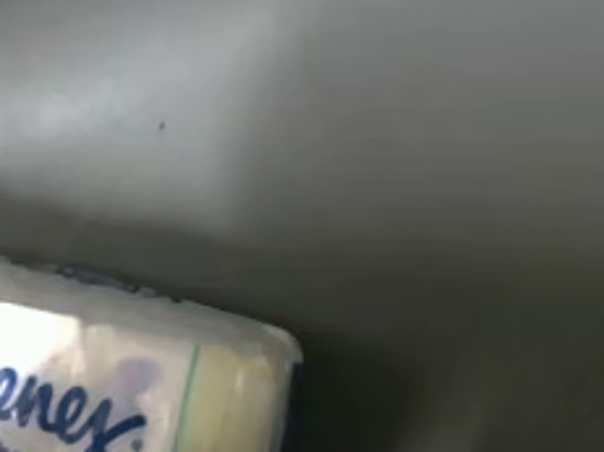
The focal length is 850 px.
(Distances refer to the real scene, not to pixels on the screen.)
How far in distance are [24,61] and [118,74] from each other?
1.3 centimetres

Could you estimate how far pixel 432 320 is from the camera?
0.353 feet

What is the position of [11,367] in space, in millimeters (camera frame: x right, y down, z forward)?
(-30, 14, 83)

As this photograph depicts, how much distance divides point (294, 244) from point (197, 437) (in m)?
0.034

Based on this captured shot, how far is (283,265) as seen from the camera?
10.9 cm

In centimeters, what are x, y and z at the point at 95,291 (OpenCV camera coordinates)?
(-2.5, 0.8, 9.8)

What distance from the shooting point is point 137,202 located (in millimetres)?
110

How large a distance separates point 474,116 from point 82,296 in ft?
0.168

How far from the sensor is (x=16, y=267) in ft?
0.346

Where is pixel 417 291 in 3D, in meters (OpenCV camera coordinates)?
(0.013, 0.008, 0.108)

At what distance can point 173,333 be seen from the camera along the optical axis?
0.083 meters

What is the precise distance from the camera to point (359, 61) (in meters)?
0.107

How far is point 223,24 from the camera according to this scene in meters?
0.108

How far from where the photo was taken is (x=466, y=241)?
4.23 inches

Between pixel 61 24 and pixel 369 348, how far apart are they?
0.057 meters

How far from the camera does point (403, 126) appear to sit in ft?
0.353

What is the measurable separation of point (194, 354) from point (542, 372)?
0.152 feet
